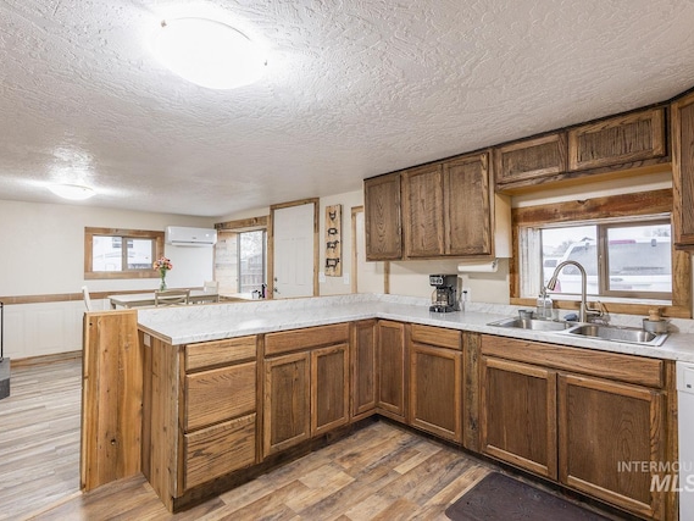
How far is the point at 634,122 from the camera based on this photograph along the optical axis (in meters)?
2.00

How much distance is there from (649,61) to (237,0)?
170 cm

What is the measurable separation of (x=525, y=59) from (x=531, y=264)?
5.53ft

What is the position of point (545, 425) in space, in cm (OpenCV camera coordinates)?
(114, 94, 204)

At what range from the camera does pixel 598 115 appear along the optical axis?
208 centimetres

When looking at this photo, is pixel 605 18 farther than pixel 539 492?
No

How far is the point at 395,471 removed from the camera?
226 cm

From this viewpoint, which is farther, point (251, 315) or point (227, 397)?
point (251, 315)

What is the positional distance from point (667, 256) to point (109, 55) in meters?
3.15

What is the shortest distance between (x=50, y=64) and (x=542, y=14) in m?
1.95

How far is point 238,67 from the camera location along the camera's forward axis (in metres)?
1.33

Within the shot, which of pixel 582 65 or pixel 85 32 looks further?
pixel 582 65

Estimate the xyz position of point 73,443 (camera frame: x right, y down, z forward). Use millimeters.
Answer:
(-2016, 1352, 2644)

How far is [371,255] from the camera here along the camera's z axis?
3.47 meters

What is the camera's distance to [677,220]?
1.85m

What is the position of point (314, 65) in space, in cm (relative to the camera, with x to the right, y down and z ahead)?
(-14, -84, 154)

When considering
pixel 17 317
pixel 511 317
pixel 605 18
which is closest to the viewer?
pixel 605 18

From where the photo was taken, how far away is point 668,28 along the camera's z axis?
1.32m

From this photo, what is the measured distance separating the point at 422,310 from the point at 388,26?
226 cm

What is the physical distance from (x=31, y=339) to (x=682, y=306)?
668 cm

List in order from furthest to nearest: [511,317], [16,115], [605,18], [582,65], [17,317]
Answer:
[17,317] > [511,317] > [16,115] > [582,65] > [605,18]

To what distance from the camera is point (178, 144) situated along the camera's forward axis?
2.54m

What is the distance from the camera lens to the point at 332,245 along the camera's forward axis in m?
4.26
